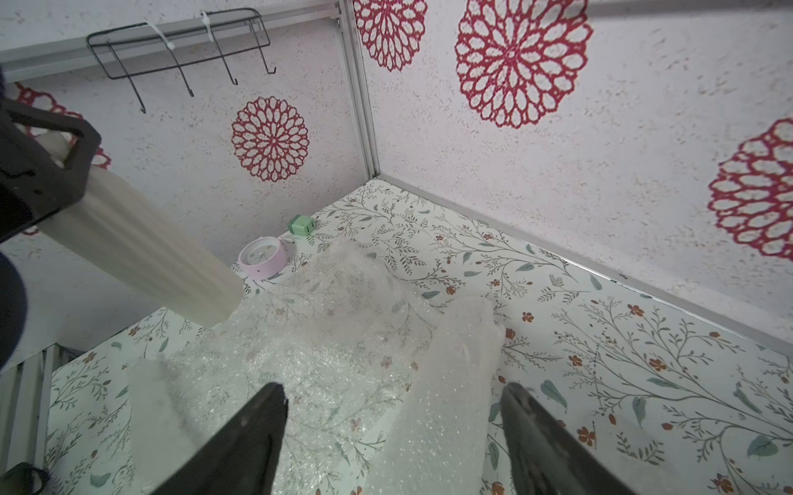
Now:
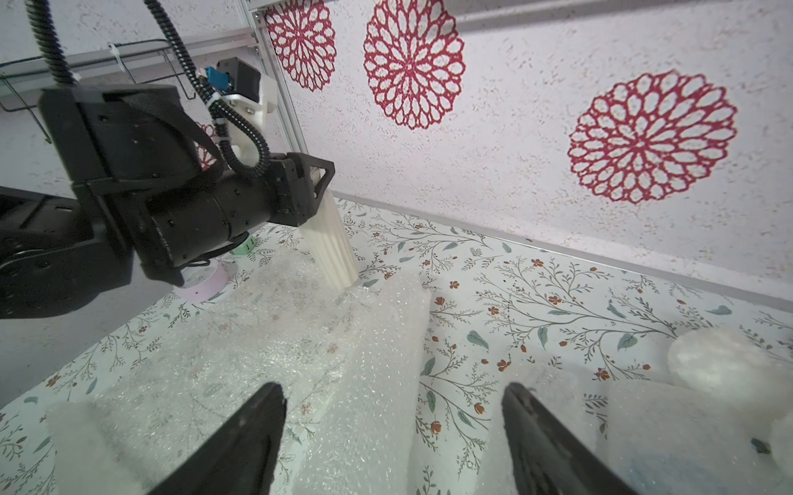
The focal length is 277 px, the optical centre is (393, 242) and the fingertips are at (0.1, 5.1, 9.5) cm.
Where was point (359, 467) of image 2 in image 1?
out of view
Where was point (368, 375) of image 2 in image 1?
[428, 405]
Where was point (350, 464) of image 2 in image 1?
out of view
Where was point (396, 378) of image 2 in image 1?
[460, 417]
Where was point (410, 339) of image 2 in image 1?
[476, 374]
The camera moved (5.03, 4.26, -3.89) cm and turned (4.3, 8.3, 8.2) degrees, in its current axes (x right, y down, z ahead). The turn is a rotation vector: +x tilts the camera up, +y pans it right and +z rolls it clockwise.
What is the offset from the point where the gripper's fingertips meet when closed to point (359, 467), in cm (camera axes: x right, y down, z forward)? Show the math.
Same point in image 1: out of view, so can't triangulate
Estimated depth ≈ 22.9 cm
Right of the camera ≈ -2.8 cm
Down from the camera ≈ 17.4 cm
From the fingertips = (right, down, depth) − fingertips = (-2.8, 17.4, 22.9) − (0.1, 5.1, 9.5) = (-2.9, 12.3, 13.4) cm
Between the fingers? no
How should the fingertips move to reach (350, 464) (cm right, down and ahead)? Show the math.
Same point in image 1: out of view, so can't triangulate
Estimated depth ≈ 23.1 cm
Right of the camera ≈ -3.6 cm
Down from the camera ≈ 17.3 cm
From the fingertips = (right, down, depth) − fingertips = (-3.6, 17.3, 23.1) − (0.1, 5.1, 9.5) = (-3.7, 12.2, 13.6) cm
Between the fingers? no
